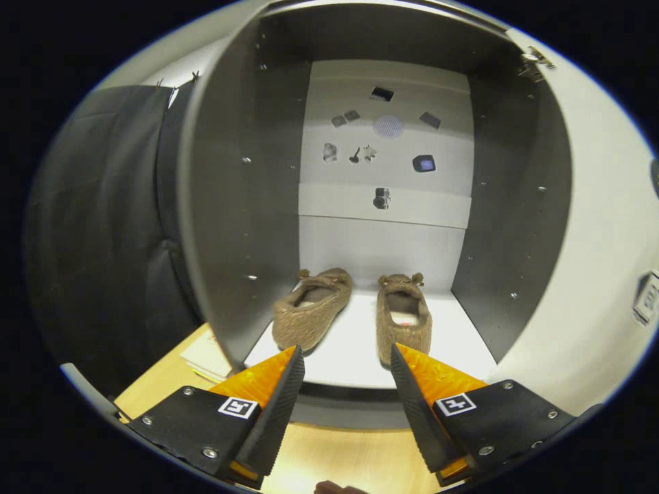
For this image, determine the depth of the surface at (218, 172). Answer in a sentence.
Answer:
I'd estimate 18.3 centimeters.
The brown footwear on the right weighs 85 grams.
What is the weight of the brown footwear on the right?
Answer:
85 grams
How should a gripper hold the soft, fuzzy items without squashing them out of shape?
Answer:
Grip one gently by its edge, using only light pressure.
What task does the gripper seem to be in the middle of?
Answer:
It seems to be placing a pair of slippers in an open box-like compartment or taking them out.
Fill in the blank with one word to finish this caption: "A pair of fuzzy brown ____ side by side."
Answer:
slippers
